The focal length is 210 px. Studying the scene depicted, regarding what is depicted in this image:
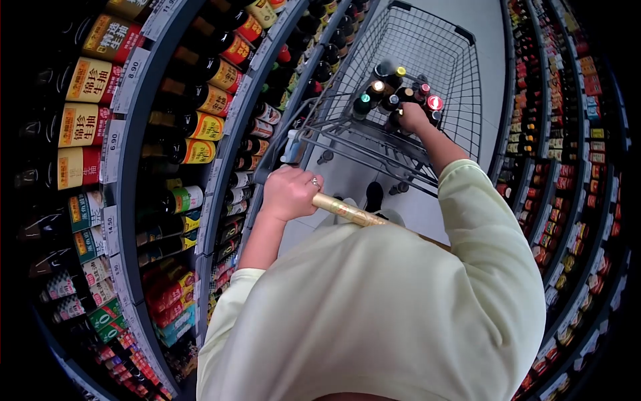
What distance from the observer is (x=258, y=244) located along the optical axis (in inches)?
13.33

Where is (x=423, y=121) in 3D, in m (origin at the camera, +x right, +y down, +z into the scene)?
(0.216, -0.166, 0.394)

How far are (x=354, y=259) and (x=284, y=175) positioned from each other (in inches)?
7.66

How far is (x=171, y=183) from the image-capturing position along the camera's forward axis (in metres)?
0.489

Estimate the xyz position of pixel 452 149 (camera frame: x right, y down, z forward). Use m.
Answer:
(0.245, -0.092, 0.335)

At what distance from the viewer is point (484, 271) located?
0.435 feet

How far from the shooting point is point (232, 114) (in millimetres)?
463

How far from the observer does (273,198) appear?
13.49 inches

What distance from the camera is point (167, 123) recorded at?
29.8 centimetres

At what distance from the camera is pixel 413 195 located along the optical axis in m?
1.225

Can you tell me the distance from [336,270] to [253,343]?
117 millimetres

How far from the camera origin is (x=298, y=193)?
1.064 ft

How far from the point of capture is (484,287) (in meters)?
0.119

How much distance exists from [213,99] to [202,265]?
0.538 meters

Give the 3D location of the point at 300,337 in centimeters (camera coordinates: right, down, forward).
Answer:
(-2.2, 12.2, 14.6)

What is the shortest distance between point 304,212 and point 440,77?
2.942 ft
